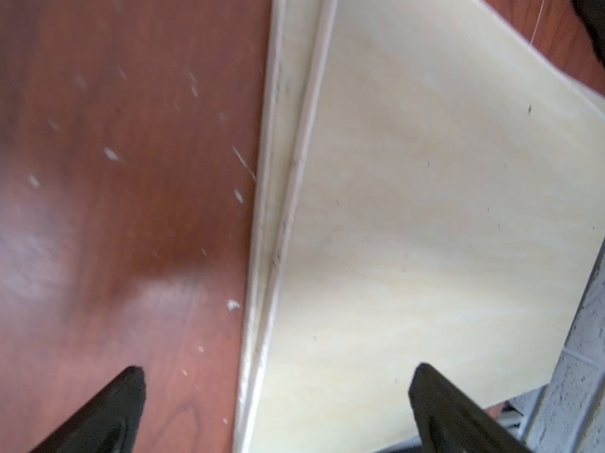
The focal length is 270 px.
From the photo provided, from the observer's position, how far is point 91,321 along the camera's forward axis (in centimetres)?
11.7

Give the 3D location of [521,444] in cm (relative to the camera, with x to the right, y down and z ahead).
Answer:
(4.9, 4.6, 6.6)

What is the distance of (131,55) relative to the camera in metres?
0.106

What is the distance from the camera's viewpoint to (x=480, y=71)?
0.698ft

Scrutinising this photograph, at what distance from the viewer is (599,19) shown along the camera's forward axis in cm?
26.2

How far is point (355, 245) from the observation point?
0.182 meters

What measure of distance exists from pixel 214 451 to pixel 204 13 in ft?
0.734

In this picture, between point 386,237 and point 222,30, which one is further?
point 386,237

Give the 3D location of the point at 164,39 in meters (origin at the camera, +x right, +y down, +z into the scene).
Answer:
(-0.059, -0.074, 0.112)

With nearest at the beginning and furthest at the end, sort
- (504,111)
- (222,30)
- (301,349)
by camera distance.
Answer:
(222,30), (301,349), (504,111)

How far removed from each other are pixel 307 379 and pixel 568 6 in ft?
1.198

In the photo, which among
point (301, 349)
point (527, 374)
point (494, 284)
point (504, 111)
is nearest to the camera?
point (301, 349)

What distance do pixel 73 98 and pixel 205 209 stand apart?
0.066m

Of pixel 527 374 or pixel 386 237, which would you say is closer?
pixel 386 237

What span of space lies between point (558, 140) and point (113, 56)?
36.4cm

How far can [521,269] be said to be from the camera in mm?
298

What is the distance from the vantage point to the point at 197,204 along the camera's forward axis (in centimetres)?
13.1

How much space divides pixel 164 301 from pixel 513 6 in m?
0.308

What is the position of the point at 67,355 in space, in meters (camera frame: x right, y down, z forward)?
(-0.106, 0.054, 0.114)

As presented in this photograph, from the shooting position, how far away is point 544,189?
285mm

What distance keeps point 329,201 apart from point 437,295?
0.127 m

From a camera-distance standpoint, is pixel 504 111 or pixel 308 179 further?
pixel 504 111

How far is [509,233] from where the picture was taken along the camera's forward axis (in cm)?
26.6
